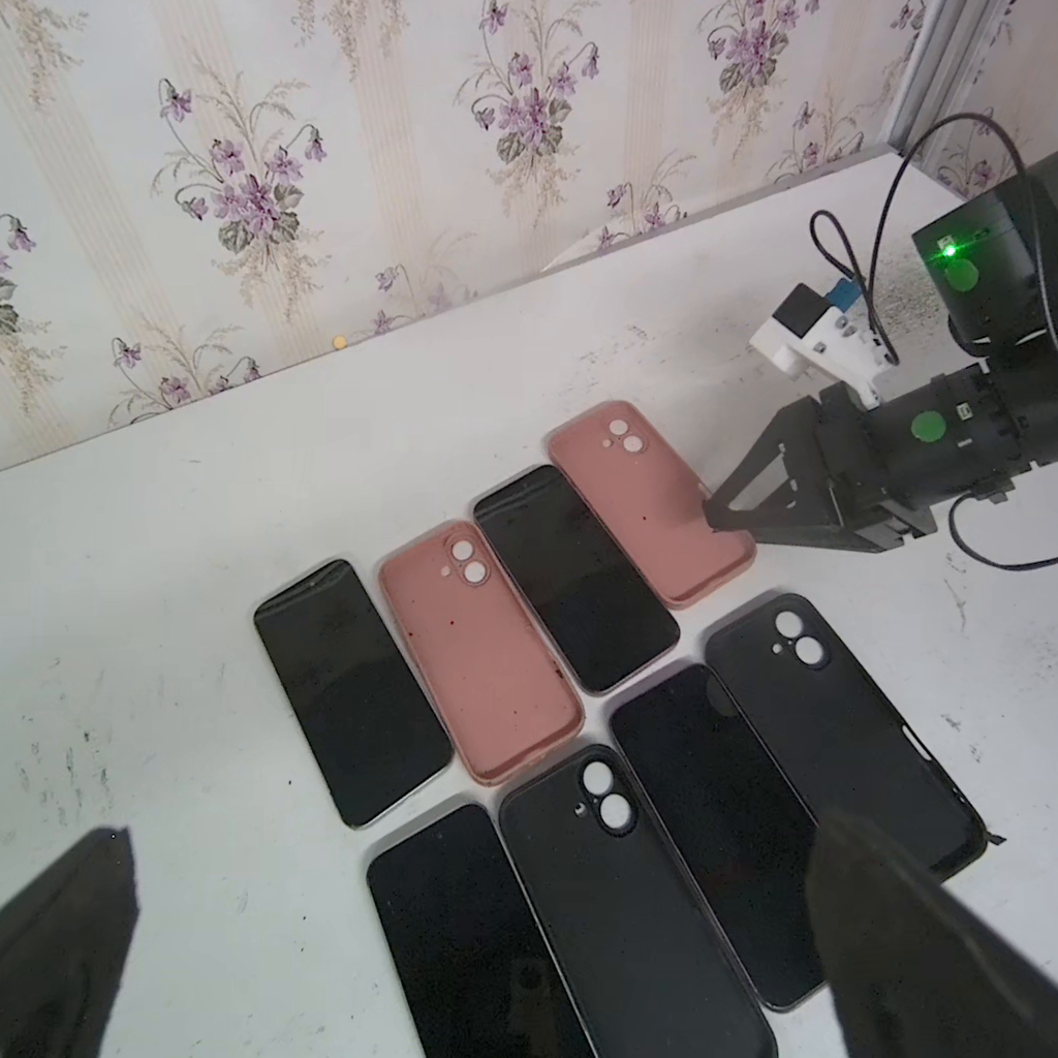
<question>Would the gripper, opening to 20 cm, be wide enough for the bare black phone?
A. Yes
B. No</question>
<answer>A</answer>
<question>I need the bare black phone at the black soft case seen at [842, 725]. Do I move it left or right in the picture?
A. left
B. right</question>
<answer>B</answer>
